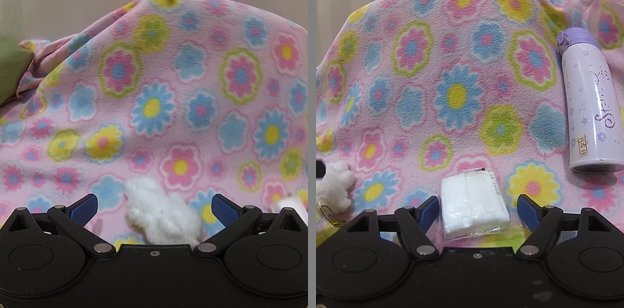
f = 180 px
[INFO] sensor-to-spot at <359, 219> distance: 7.5 cm
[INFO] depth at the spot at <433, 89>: 21.3 cm
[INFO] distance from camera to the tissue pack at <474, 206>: 11.8 cm
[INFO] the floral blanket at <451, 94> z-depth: 20.9 cm
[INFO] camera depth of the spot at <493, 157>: 20.1 cm
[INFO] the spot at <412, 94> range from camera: 22.0 cm
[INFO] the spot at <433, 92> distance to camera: 21.4 cm
